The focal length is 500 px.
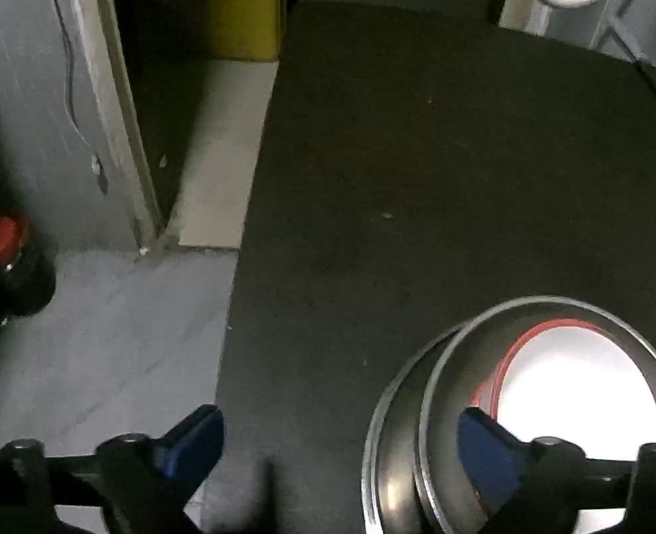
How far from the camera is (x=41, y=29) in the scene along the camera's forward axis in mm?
701

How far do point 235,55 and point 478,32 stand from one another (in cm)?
137.7

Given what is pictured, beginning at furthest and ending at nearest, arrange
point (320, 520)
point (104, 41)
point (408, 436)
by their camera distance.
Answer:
point (104, 41)
point (320, 520)
point (408, 436)

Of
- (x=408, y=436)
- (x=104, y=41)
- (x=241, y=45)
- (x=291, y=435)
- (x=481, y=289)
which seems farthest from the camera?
(x=241, y=45)

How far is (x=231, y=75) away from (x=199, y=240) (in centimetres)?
74.9

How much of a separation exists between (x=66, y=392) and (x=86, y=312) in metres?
0.206

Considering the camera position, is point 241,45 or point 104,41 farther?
point 241,45

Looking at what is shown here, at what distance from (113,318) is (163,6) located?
1.080 metres

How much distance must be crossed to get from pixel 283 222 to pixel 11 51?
2.628ft

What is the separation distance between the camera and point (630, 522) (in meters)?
0.059

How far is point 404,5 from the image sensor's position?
41.91 inches

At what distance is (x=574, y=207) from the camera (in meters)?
0.321

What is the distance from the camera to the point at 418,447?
0.518 ft

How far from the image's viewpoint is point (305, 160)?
0.325 m

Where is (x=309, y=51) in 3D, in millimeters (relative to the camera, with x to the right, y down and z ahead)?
(-17, -190, 413)

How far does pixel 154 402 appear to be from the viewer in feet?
3.194

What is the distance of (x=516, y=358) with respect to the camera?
6.45 inches

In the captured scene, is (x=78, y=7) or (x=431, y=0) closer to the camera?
(x=78, y=7)

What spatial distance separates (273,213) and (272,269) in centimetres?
4.1

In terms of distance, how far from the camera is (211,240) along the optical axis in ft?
4.000

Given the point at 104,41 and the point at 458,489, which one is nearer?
the point at 458,489

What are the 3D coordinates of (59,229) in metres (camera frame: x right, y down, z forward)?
(-0.675, -0.101, 1.128)

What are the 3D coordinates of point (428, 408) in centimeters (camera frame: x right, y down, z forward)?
(3.4, 4.8, 16.2)
